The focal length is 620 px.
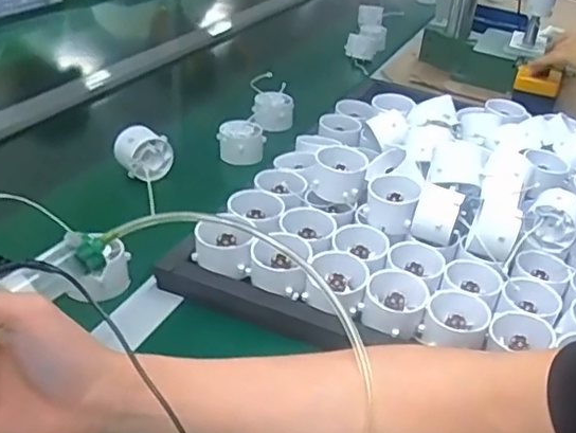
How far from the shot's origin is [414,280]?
1.612ft

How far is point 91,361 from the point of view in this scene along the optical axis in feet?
1.250

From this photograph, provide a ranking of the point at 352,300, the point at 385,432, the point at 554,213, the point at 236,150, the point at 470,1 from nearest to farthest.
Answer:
1. the point at 385,432
2. the point at 352,300
3. the point at 554,213
4. the point at 236,150
5. the point at 470,1

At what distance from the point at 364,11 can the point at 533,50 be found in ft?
1.407

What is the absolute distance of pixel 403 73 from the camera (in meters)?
1.023

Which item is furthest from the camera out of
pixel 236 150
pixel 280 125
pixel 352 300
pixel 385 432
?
pixel 280 125

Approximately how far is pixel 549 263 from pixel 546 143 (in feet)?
0.616

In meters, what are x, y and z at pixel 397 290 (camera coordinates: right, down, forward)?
(0.090, 0.061, 0.493)

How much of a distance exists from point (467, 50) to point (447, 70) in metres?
0.056

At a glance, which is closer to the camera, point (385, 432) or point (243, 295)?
point (385, 432)

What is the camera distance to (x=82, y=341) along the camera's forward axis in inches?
15.06

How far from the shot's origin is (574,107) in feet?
3.450

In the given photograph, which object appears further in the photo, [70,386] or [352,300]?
[352,300]

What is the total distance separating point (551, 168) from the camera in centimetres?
61.4

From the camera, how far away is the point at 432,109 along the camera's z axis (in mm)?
689

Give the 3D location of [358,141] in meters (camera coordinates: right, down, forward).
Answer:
(0.082, -0.084, 0.703)

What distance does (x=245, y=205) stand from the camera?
1.898ft

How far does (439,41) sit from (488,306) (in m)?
0.706

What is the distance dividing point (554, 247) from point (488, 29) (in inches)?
26.90

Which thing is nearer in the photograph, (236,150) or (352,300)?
(352,300)

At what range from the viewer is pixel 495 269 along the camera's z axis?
0.510 metres

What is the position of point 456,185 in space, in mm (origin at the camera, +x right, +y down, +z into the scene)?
(151, -27, 537)

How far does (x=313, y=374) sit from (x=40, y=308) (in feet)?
0.539
